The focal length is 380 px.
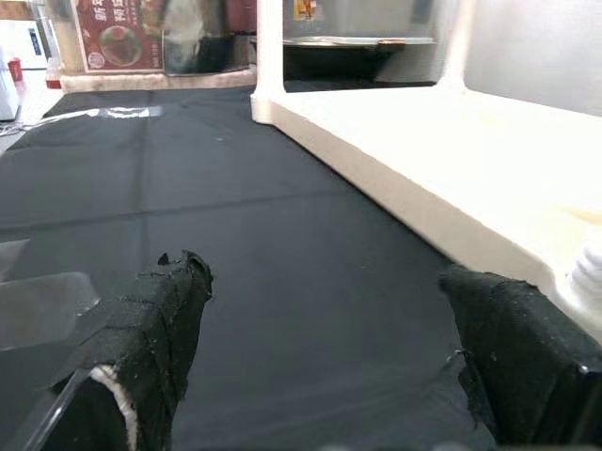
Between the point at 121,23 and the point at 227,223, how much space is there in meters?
0.839

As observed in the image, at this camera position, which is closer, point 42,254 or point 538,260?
point 538,260

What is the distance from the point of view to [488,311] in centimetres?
8.2

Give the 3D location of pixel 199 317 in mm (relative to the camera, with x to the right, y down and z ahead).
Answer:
(-25, 22, 93)

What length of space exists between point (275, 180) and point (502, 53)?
2.092 ft

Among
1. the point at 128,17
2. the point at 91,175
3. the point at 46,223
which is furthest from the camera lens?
the point at 128,17

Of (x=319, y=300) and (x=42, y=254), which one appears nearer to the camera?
(x=319, y=300)

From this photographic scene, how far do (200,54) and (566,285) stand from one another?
3.259 ft

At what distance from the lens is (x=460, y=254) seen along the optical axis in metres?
0.226

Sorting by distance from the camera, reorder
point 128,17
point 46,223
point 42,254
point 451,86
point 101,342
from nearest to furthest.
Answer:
point 101,342 → point 42,254 → point 46,223 → point 451,86 → point 128,17

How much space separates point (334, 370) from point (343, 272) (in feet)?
0.239

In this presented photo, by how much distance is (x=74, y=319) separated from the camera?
0.610 feet

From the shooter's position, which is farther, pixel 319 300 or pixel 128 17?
pixel 128 17

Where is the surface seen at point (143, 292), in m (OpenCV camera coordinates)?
(-0.031, 0.013, 0.075)

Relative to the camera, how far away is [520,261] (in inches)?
7.46

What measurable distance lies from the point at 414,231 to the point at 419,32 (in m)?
0.731

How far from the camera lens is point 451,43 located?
60.6 cm

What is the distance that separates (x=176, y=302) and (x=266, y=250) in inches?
6.57

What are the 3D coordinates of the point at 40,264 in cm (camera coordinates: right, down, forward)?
(-15.5, 2.3, 22.5)

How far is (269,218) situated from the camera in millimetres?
284

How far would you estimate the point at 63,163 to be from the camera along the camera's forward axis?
371mm

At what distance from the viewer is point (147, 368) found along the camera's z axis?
6.6 centimetres

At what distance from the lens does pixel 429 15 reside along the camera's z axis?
2.724 feet
